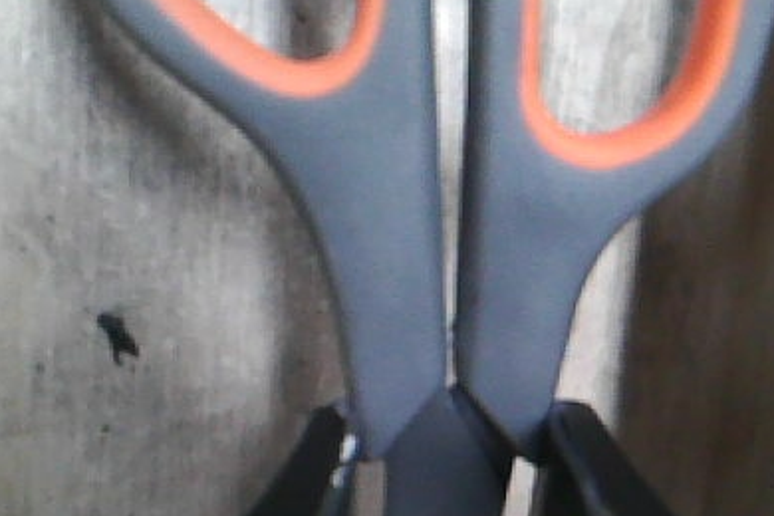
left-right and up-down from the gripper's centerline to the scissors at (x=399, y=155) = 1 cm to the left, 4 cm up
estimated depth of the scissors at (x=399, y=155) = 11 cm
